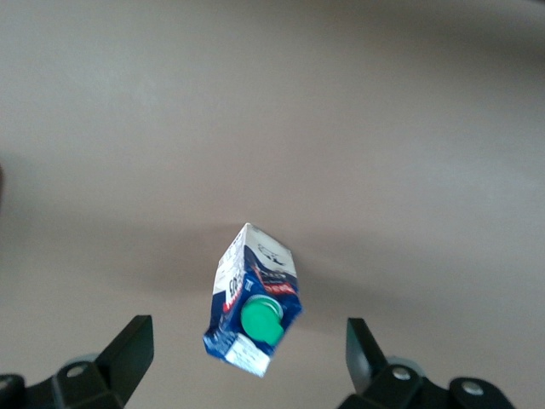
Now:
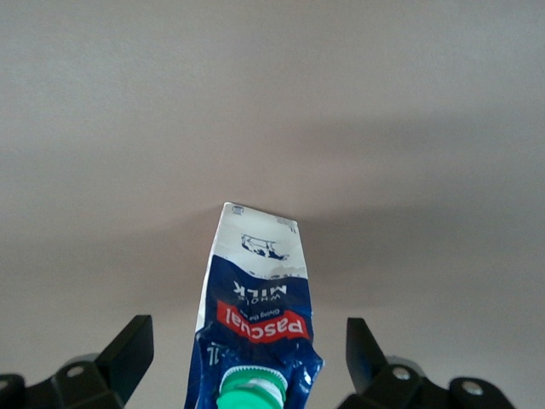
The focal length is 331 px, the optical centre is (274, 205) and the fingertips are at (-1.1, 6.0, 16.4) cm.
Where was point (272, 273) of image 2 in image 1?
[275, 269]
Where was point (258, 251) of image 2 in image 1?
[267, 256]
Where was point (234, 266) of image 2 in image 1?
[255, 255]
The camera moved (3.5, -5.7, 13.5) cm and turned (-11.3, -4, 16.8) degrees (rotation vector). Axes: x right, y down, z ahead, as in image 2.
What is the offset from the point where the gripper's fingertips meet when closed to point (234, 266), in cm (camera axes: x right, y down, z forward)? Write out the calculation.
In image 1: (255, 255)
Lens distortion: small
Corrected for the turn = (255, 255) rotated by (11.3, 4, -16.8) degrees = (284, 190)
Parallax in y = 190 − 266 = -76 px
Pixels from centre = 190 − 205 = -15 px
Depth = (focal length × move down − pixels from centre × move ahead) ÷ parallax = (331 × (-5.7) − (-15) × 13.5) ÷ (-76) = (-1886.7 − (-202.5)) ÷ (-76) = -1684.2 ÷ (-76) = 22.2 cm
Right of the camera = (x − centre x) × depth ÷ focal length = (234 − 274) × 22.2 ÷ 331 = -2.7 cm
Down from the camera = (y − centre y) × depth ÷ focal length = (266 − 205) × 22.2 ÷ 331 = 4.1 cm
From the fingertips = (right, down, depth) − fingertips = (-2.7, 4.1, 22.2) − (-1.1, 6.0, 16.4) = (-1.6, -1.9, 5.8) cm
Is that point where the fingertips would close? no
